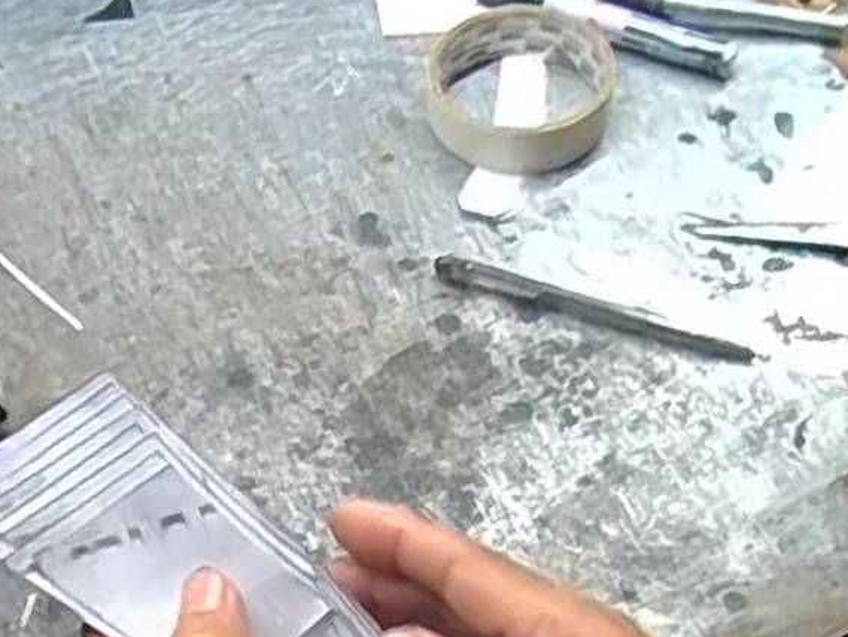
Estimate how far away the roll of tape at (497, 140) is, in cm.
50.6
